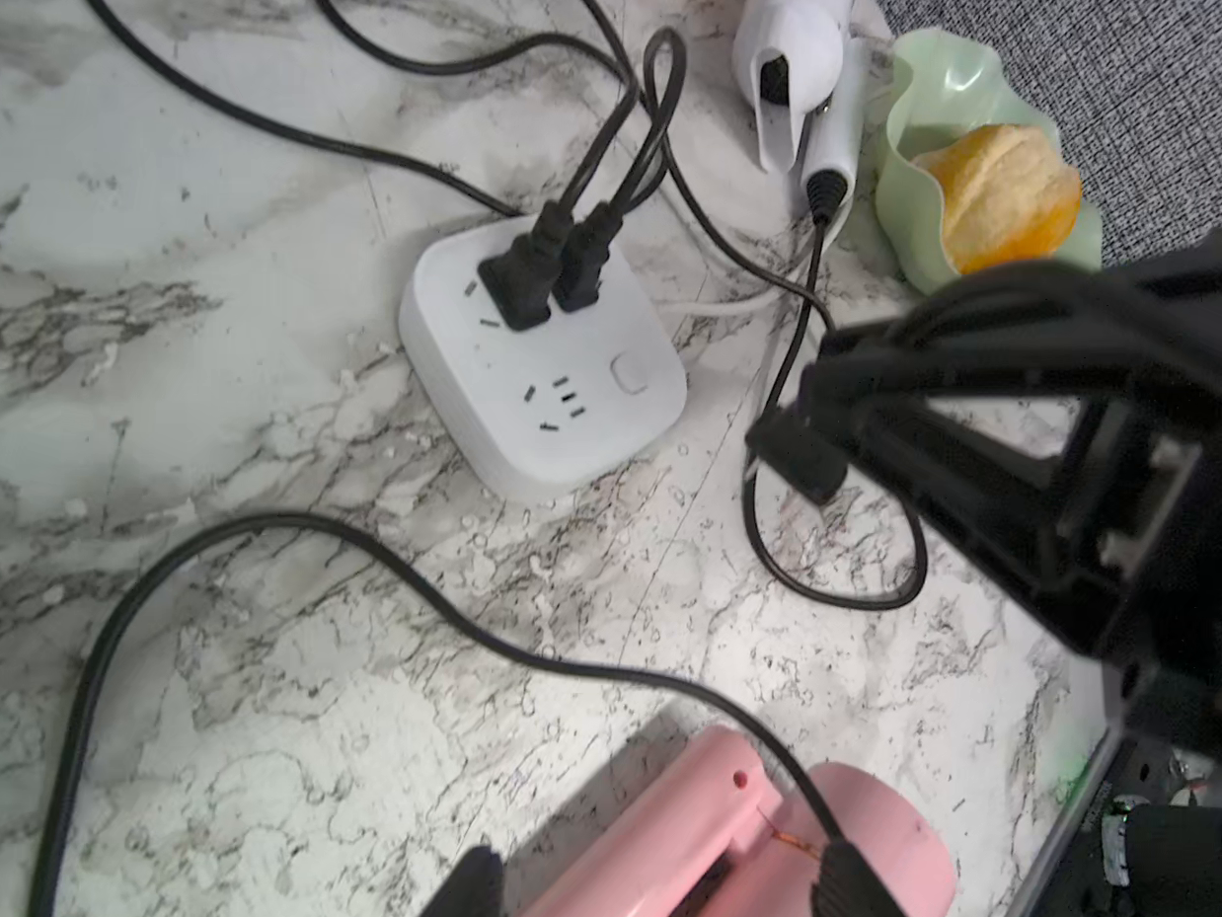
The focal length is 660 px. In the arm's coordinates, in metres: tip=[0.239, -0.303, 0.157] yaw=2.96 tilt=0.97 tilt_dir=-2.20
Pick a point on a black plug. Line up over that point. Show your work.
Black plug: pixel (586, 251)
Where the gripper would land: (407, 821)
Gap right in the picture: about 0.026 m
Gap up in the picture: about 0.178 m
Picture right, in the arm's axes = (cos(yaw), sin(yaw)) = (cos(2.96), sin(2.96)) = (-0.984, 0.181)
Picture up, in the arm's axes = (-sin(yaw), cos(yaw)) = (-0.181, -0.984)
Move = gap right * picture right + gap up * picture up = 0.026 * (-0.984, 0.181) + 0.178 * (-0.181, -0.984) = (-0.058, -0.170) m
Target = tip + move = (0.239, -0.303) + (-0.058, -0.170) = (0.181, -0.473) m
Distance to move = sqrt((-0.058)^2 + (-0.170)^2) = 0.180 m
Lined up to begin with (within 0.02 m)? 0.180 >= 0.02, so no
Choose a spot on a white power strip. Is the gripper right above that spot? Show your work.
White power strip: pixel (554, 399)
Where the gripper would land: (407, 821)
Gap right in the picture: about 0.028 m
Gap up in the picture: about 0.133 m
Picture right, in the arm's axes = (cos(yaw), sin(yaw)) = (cos(2.96), sin(2.96)) = (-0.984, 0.181)
Picture up, in the arm's axes = (-sin(yaw), cos(yaw)) = (-0.181, -0.984)
Move = gap right * picture right + gap up * picture up = 0.028 * (-0.984, 0.181) + 0.133 * (-0.181, -0.984) = (-0.052, -0.126) m
Target = tip + move = (0.239, -0.303) + (-0.052, -0.126) = (0.187, -0.429) m
Distance to move = sqrt((-0.052)^2 + (-0.126)^2) = 0.136 m
Lined up (within 0.02 m)? 0.136 >= 0.02, so no
